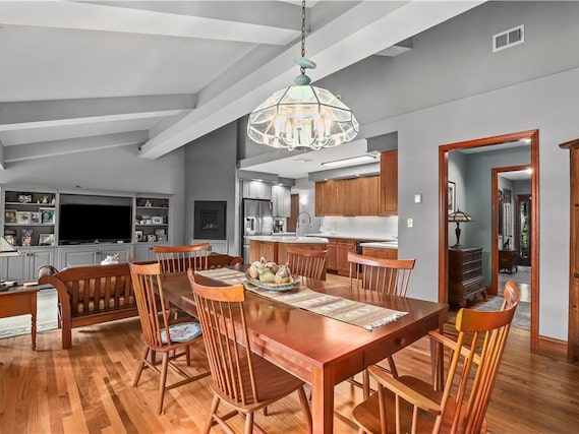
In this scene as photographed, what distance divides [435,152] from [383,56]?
1678 mm

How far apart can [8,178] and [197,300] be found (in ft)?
21.5

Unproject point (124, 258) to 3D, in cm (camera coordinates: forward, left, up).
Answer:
(697, 363, -92)

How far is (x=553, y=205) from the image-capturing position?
9.77 feet

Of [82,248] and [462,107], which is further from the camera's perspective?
[82,248]

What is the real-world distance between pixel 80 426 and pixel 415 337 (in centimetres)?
205

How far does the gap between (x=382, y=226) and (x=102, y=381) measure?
5919 millimetres

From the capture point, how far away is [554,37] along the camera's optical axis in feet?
9.75

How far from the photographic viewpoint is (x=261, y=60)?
134 inches

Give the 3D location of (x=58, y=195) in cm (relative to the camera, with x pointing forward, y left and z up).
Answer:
(620, 452, 42)

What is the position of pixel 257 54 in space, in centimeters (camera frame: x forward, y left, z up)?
(345, 34, 178)

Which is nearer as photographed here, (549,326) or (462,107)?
(549,326)

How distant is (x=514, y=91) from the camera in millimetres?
3187

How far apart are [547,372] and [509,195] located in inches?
270

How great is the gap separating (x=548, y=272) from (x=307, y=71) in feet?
10.0

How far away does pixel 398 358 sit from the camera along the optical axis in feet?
9.32

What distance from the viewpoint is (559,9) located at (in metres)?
2.93

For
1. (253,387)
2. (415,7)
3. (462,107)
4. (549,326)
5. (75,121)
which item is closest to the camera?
(253,387)

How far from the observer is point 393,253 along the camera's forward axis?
4.83 meters

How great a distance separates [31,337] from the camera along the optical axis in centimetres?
329

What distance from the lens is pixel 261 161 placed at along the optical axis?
6.79m

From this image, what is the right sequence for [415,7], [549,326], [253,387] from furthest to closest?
1. [549,326]
2. [415,7]
3. [253,387]

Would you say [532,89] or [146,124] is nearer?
[532,89]
